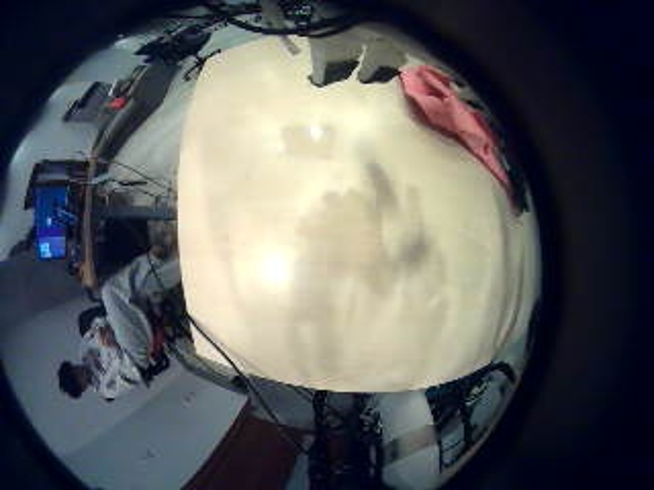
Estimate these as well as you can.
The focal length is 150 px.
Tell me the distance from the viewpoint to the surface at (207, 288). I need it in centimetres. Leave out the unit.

23.6

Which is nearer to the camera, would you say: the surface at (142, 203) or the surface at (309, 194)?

surface at (309, 194)

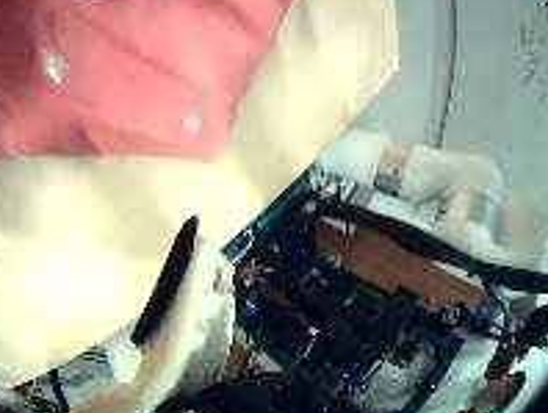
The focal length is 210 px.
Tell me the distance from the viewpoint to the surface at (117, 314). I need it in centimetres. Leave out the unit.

18.8

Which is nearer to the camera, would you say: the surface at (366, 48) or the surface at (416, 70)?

surface at (366, 48)

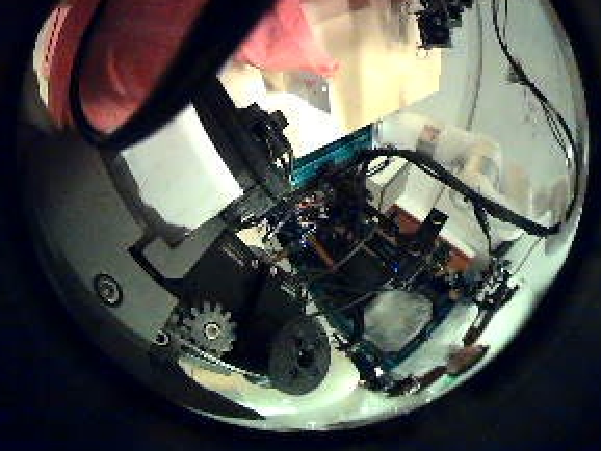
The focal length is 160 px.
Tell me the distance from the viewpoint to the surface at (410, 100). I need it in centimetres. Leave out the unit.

27.3

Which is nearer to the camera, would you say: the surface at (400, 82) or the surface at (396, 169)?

surface at (400, 82)

